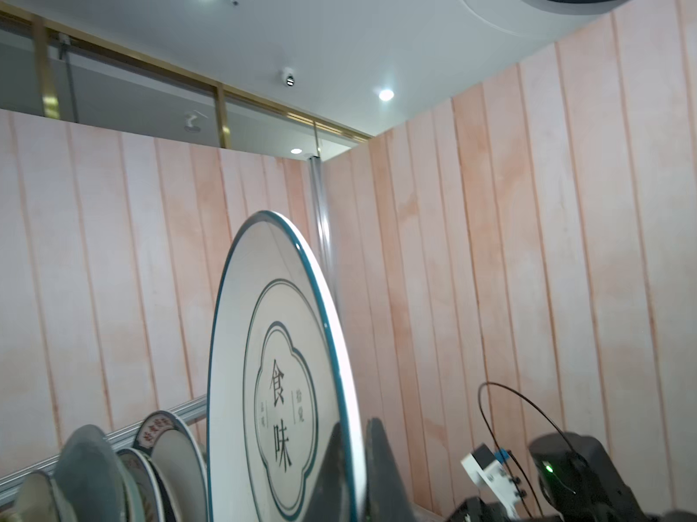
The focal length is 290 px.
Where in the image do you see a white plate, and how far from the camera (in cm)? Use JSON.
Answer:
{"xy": [282, 361], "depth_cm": 14.9}

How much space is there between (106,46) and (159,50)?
0.271m

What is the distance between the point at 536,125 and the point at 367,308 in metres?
0.587

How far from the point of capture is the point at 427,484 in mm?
779

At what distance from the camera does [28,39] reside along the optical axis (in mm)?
1656

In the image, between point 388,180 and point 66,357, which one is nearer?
point 66,357

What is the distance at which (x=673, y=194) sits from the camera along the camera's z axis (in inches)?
17.88

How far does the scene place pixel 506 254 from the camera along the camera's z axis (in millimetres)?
621

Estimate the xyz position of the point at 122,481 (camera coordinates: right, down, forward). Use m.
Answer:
(-0.211, 0.193, 0.275)

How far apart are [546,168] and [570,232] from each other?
12.7 centimetres

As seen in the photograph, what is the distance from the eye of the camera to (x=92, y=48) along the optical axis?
1.816 m

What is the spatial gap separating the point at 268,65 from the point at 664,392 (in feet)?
8.350

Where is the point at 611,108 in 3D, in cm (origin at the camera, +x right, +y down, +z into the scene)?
(45.7, -24.7, 50.0)

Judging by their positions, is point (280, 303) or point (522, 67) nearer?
point (280, 303)

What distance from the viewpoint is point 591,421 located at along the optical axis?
1.752 feet

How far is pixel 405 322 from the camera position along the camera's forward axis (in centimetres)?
79.6

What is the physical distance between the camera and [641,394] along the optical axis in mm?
488

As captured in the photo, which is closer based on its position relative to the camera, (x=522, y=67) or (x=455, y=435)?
(x=522, y=67)
